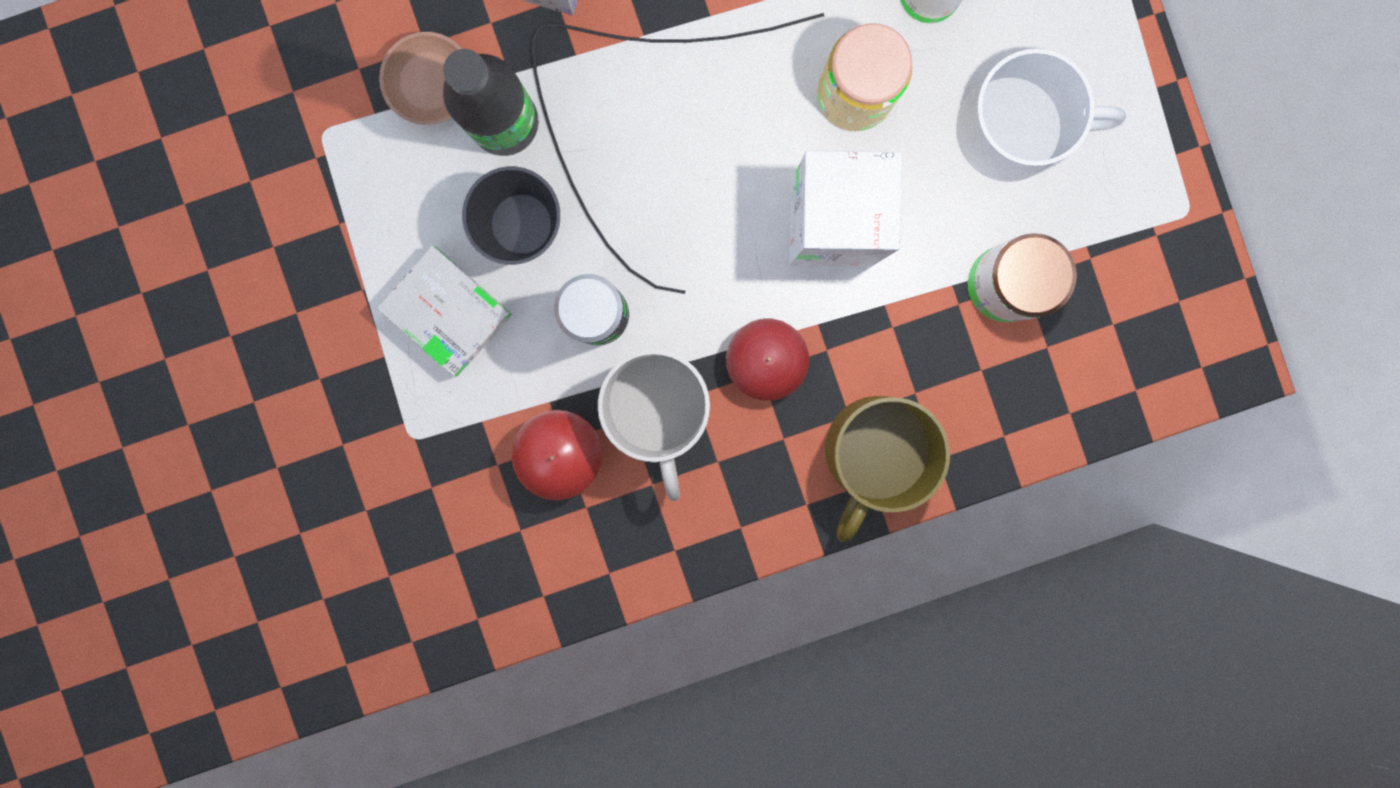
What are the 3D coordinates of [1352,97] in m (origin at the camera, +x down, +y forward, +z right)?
(-0.379, 2.055, 0.834)

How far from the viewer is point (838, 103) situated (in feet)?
4.193

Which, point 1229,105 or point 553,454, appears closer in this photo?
point 553,454

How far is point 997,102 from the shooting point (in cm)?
136.8

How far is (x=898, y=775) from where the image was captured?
4.417 ft

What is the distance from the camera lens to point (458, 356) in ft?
4.413

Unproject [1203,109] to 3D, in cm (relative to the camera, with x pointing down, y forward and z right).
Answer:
(-36.4, 205.5, 64.4)

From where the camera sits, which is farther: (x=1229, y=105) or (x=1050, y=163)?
(x=1229, y=105)

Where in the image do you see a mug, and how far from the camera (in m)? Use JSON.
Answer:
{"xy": [654, 409], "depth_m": 1.371}

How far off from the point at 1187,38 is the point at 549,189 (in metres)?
1.102

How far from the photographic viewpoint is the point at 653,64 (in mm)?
1371

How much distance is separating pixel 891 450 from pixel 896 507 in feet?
0.331

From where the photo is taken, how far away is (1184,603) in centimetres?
159.1

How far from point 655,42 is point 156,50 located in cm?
42.6

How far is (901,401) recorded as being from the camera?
1.272 meters

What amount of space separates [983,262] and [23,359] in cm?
81.6

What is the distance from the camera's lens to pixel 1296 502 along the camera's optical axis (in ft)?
6.763
